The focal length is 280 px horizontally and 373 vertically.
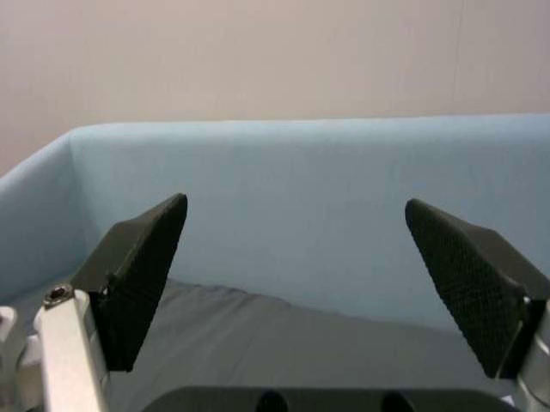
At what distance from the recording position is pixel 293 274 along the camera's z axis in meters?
0.77

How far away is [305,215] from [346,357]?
287 mm

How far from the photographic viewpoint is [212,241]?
83.7 centimetres

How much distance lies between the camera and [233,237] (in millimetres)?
811

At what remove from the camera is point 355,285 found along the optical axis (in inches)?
28.46

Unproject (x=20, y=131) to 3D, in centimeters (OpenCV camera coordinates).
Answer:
(-107.8, -24.4, 117.1)

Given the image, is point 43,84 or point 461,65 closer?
point 461,65

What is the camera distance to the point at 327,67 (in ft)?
2.47

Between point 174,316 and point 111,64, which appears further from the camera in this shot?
point 111,64

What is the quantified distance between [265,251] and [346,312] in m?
0.25

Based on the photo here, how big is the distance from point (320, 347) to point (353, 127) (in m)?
0.39

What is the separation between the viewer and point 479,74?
656 millimetres

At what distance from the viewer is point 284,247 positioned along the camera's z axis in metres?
0.77

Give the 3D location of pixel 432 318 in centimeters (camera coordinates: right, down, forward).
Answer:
(39.6, 20.6, 68.1)

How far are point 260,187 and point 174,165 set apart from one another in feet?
0.93

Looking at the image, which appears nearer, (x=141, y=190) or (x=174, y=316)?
(x=174, y=316)

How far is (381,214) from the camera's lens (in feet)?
2.20

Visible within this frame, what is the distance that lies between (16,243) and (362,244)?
3.223 ft

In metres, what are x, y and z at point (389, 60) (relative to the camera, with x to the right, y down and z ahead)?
(0.299, -0.283, 0.705)

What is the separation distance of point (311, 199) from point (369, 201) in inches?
5.64

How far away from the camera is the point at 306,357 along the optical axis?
535 millimetres
